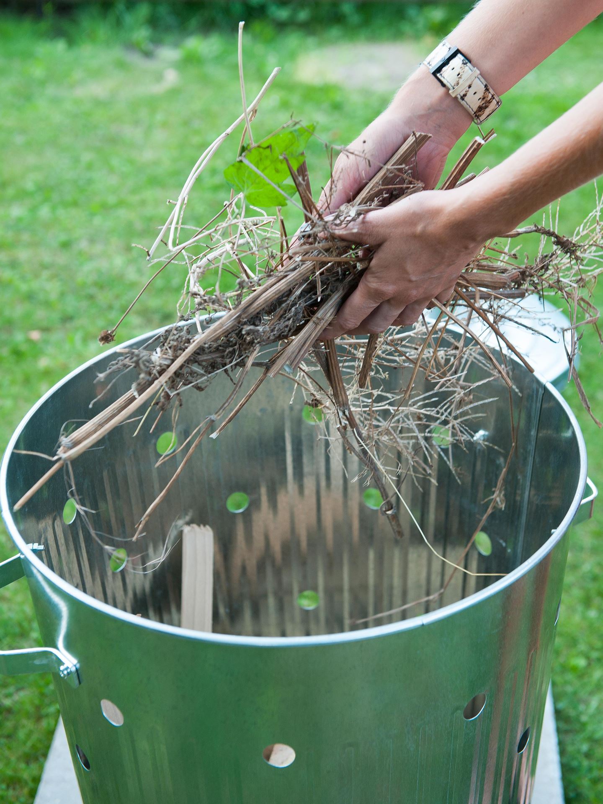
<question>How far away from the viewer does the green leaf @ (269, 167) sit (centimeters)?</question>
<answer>About 90.9 centimeters</answer>
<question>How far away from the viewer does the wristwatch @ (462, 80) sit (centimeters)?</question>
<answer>About 100.4 centimeters</answer>
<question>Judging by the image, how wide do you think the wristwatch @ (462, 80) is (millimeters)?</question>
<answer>About 30 millimeters</answer>
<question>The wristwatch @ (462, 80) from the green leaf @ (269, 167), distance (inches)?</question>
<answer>About 8.0 inches</answer>
